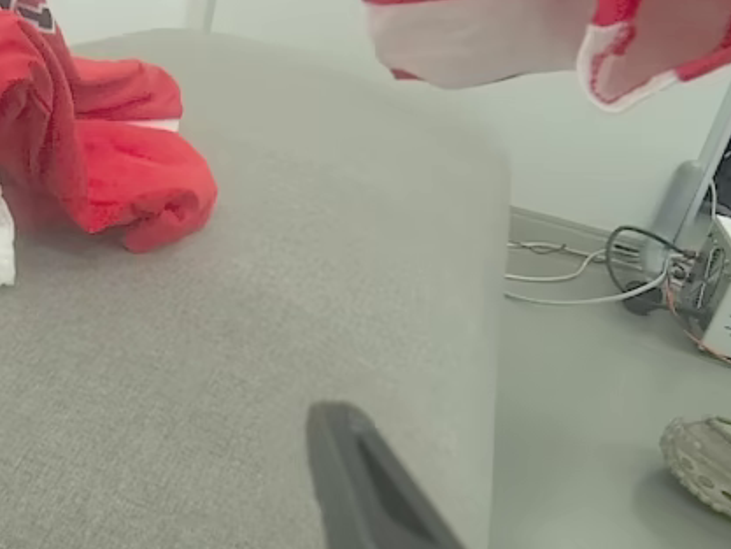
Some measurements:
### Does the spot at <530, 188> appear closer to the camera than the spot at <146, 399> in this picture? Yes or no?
no

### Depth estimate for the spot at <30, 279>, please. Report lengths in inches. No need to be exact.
15

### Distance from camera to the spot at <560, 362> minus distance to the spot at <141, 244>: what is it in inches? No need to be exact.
32

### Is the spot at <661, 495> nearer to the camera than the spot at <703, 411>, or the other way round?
spot at <661, 495>

